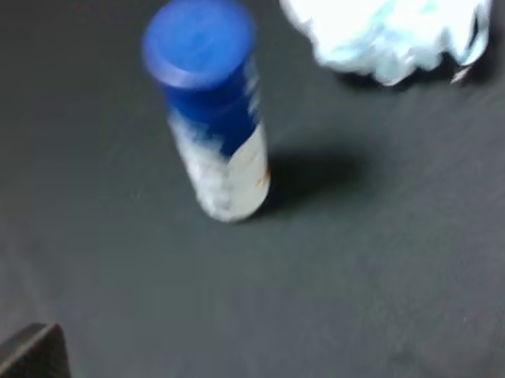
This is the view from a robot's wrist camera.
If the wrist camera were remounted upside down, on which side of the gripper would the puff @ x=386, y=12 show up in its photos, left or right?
left
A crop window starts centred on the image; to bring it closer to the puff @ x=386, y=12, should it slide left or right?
right
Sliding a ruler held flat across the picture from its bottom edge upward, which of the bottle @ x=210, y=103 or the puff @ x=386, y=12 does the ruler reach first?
the bottle
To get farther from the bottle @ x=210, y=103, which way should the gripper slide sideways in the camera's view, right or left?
right
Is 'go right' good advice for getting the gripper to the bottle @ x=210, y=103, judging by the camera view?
no
